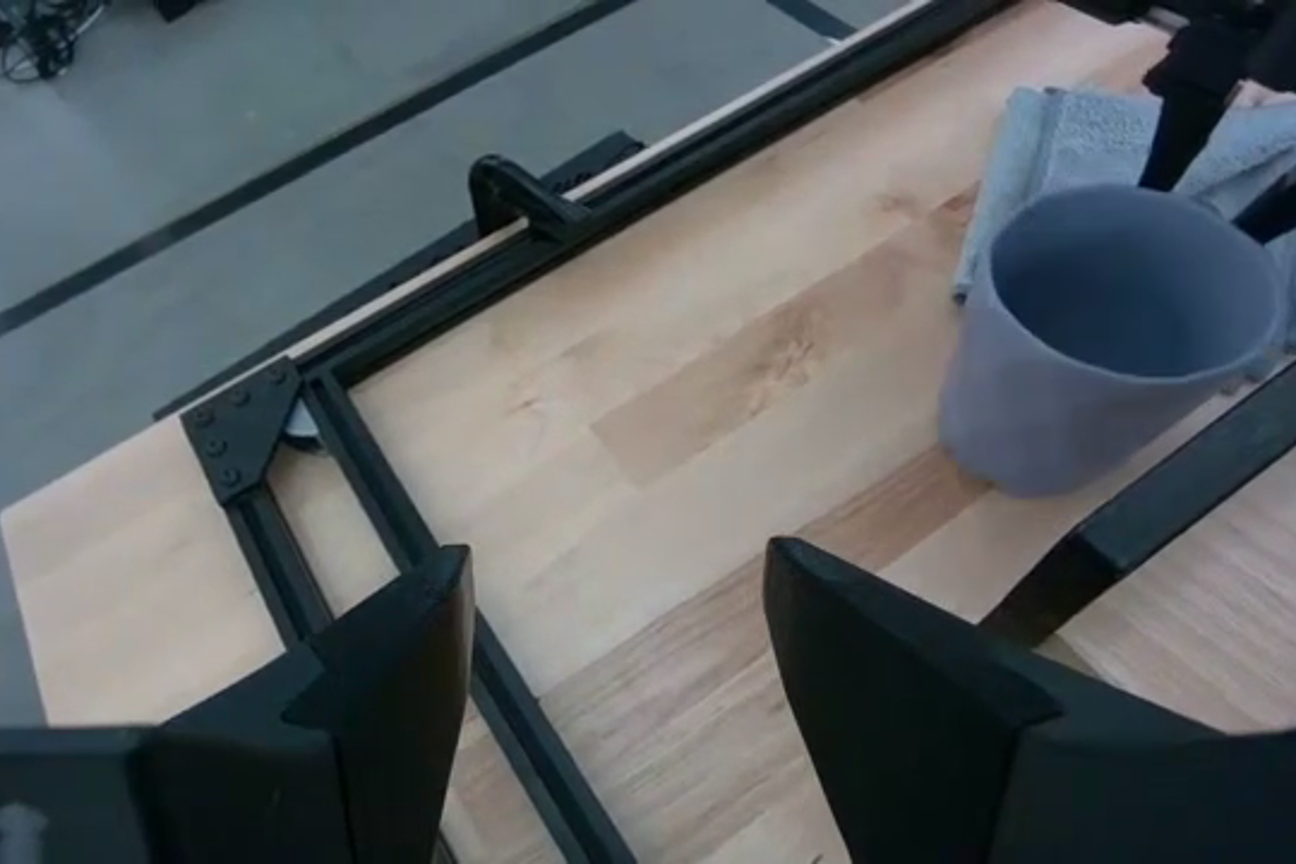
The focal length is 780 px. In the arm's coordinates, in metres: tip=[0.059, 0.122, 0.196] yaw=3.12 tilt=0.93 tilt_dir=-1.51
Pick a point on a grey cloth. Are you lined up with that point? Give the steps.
Grey cloth: at (1076, 133)
Where the gripper would land, going straight down: (636, 801)
Gap right in the picture ~ 0.251 m
Gap up in the picture ~ 0.309 m
Picture right, in the arm's axes = (cos(yaw), sin(yaw)) = (cos(3.12), sin(3.12)) = (-1.000, 0.022)
Picture up, in the arm's axes = (-sin(yaw), cos(yaw)) = (-0.022, -1.000)
Move = gap right * picture right + gap up * picture up = 0.251 * (-1.000, 0.022) + 0.309 * (-0.022, -1.000) = (-0.258, -0.303) m
Target = tip + move = (0.059, 0.122) + (-0.258, -0.303) = (-0.199, -0.181) m
Distance to move = sqrt((-0.258)**2 + (-0.303)**2) = 0.398 m
Lined up (within 0.02 m)? 0.398 >= 0.02, so no
